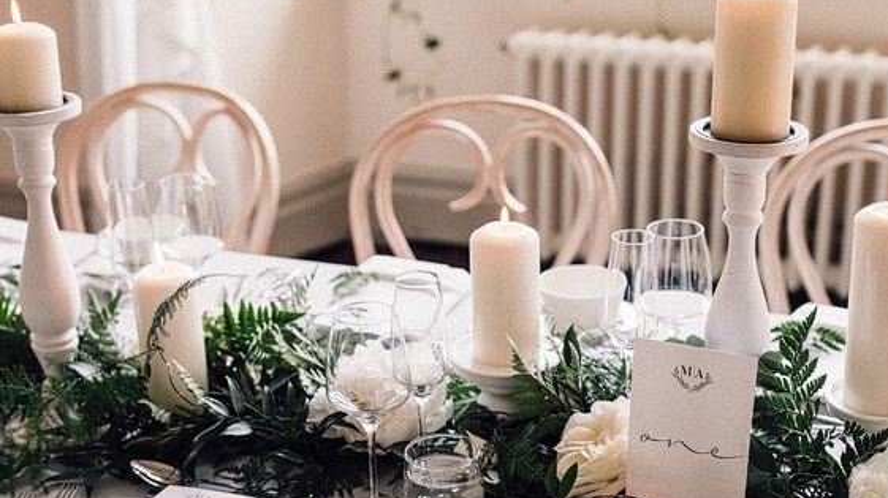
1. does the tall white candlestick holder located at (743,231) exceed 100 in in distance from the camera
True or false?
False
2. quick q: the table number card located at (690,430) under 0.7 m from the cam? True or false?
False
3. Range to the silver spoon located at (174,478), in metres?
It's 1.787 m away.
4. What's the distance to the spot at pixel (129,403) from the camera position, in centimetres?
184.3 cm, roughly.
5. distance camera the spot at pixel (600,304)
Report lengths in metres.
I'd say 1.911 m.
